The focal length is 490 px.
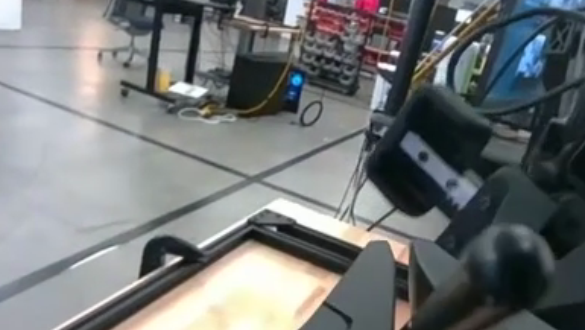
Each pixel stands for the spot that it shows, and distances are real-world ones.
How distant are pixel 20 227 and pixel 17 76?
2.50m

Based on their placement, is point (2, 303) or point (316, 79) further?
point (316, 79)

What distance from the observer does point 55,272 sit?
2.07 meters

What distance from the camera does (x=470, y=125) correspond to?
0.22m

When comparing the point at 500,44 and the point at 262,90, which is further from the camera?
the point at 262,90

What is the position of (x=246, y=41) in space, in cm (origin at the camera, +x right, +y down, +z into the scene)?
(-45.2, -127.6, 522.7)

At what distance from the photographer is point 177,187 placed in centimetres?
301.5

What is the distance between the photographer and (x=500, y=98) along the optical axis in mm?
1028

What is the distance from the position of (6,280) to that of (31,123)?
1.81 metres

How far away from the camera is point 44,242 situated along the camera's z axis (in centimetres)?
226.1

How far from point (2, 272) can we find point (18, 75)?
2.92 meters

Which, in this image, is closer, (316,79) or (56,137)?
(56,137)

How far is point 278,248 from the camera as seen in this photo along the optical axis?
76.4 cm

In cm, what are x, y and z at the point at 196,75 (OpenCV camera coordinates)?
(-94.5, -90.7, 516.2)

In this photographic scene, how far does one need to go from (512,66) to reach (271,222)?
0.61 metres

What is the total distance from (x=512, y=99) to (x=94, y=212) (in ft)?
7.08

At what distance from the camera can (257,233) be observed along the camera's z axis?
0.78m

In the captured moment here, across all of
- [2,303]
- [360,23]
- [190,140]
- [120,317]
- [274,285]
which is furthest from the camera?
[360,23]

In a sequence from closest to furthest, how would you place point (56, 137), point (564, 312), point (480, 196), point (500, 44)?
point (564, 312) → point (480, 196) → point (500, 44) → point (56, 137)

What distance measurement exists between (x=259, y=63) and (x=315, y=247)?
4.12 m

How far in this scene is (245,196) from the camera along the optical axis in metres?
3.08

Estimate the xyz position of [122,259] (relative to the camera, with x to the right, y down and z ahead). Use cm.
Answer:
(-73.2, 41.2, 224.8)

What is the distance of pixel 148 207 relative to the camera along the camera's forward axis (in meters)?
2.73
